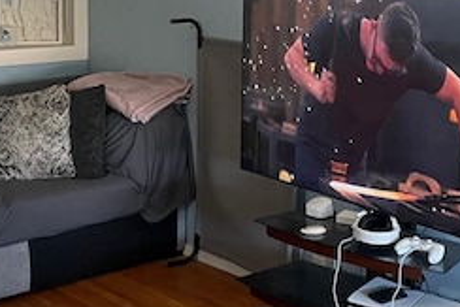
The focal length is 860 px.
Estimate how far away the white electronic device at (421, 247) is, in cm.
287.1
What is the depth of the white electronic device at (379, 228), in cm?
296.9
